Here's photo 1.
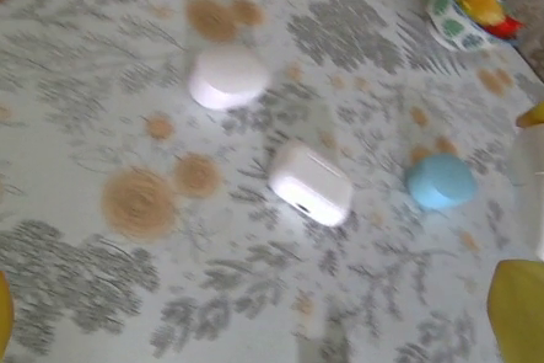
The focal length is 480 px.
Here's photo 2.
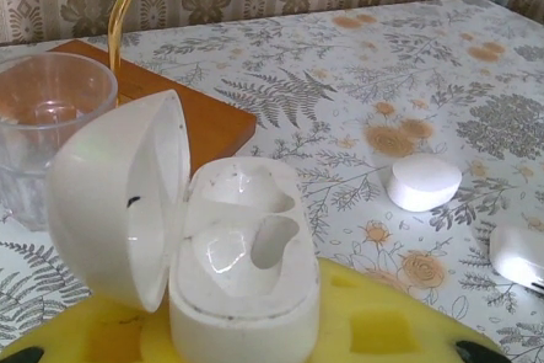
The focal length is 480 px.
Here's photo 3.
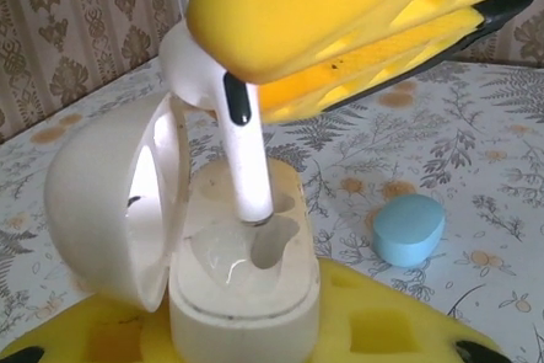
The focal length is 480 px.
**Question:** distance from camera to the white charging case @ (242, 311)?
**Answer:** Approx. 0.055 m.

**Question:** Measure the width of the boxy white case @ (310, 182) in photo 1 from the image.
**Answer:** Approx. 0.038 m.

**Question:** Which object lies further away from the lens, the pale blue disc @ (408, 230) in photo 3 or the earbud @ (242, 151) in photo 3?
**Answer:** The pale blue disc.

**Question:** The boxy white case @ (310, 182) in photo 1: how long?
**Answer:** Approx. 0.058 m.

